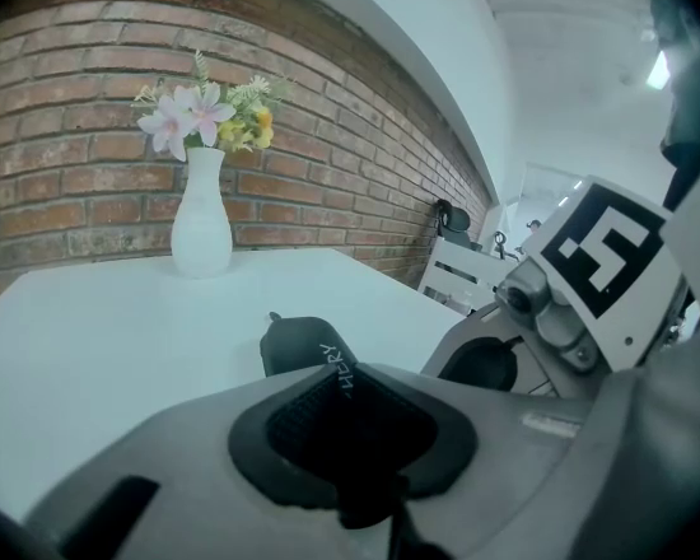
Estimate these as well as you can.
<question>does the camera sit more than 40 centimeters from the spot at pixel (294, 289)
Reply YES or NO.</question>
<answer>NO</answer>
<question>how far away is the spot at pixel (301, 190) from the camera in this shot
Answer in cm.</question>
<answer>Roughly 46.7 centimeters from the viewpoint.</answer>
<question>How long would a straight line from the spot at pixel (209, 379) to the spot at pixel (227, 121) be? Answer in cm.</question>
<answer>Close to 32.1 centimeters.</answer>
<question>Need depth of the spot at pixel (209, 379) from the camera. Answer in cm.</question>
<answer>Looks like 13.2 centimeters.</answer>
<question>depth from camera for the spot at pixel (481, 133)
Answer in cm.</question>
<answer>The depth is 83.5 centimeters.</answer>
